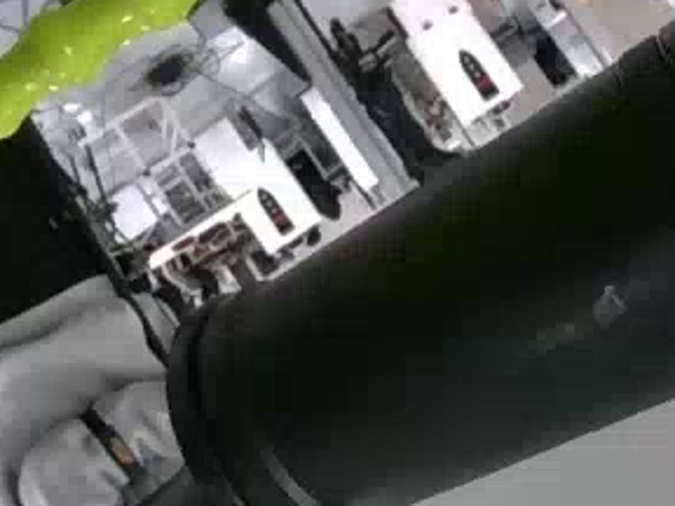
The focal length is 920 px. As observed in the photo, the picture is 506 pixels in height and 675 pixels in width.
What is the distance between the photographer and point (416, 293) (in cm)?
24.2

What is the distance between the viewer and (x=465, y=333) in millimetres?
237

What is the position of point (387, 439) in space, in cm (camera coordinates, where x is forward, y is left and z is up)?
(25.1, -1.2, -4.9)

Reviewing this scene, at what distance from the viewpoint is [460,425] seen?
0.806 ft

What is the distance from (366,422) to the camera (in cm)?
25.0

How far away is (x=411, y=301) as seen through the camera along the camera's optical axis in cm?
24.2

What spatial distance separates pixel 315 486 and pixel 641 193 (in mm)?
115

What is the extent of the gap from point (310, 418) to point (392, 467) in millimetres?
25

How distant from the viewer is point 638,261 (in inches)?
8.85

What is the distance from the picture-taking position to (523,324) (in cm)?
23.3

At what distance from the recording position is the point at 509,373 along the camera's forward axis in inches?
9.35

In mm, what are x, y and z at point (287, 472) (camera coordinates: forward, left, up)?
(261, 15, -61)
